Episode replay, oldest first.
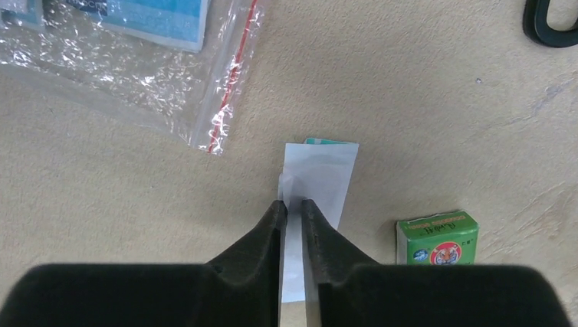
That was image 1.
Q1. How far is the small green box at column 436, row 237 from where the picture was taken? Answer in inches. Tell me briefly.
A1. Approximately 5.8 in.

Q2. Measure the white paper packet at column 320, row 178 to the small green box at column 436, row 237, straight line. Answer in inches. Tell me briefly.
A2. Around 2.3 in, point to point.

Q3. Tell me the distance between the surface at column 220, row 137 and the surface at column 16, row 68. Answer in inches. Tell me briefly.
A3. Looks like 2.9 in.

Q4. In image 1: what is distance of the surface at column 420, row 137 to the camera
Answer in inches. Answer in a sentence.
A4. The camera is 5.7 in from the surface at column 420, row 137.

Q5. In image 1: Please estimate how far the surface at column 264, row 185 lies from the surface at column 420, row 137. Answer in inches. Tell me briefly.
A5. About 2.8 in.

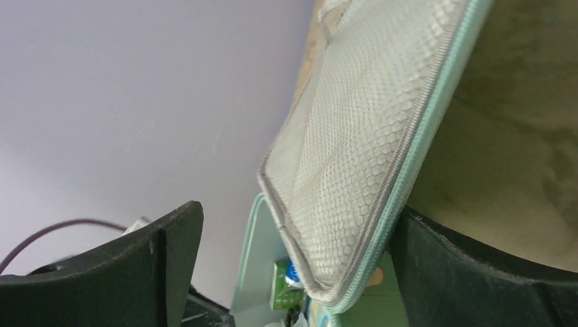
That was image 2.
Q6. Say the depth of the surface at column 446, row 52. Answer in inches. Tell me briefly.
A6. Roughly 4.3 in from the viewpoint.

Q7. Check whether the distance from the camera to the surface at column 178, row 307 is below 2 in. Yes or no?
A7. No

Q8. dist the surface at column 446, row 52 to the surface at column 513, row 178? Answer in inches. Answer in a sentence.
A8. I'd say 4.0 in.

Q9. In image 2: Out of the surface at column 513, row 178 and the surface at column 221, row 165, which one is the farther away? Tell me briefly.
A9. Probably the surface at column 221, row 165.

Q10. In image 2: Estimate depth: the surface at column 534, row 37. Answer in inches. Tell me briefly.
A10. Around 6.8 in.

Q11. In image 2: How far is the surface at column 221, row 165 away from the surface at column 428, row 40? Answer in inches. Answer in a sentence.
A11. It comes to 21.6 in.

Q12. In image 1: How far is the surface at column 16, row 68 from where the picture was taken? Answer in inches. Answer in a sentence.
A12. I'd estimate 4.6 in.

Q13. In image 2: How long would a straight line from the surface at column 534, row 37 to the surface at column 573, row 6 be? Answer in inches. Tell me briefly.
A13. Just about 0.8 in.

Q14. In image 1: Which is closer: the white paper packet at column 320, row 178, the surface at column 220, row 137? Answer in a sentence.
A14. The surface at column 220, row 137 sits closer.

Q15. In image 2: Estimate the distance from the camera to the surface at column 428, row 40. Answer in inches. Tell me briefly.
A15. Estimated at 4.8 in.

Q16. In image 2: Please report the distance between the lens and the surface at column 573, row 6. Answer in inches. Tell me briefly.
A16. About 6.2 in.

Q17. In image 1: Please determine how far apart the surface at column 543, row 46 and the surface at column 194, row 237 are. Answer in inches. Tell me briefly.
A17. Estimated: 6.7 in.

